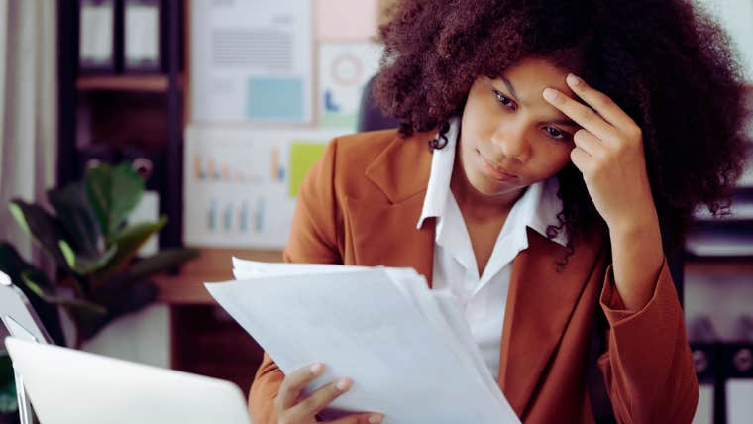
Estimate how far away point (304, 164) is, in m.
2.648
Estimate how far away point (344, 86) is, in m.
2.666
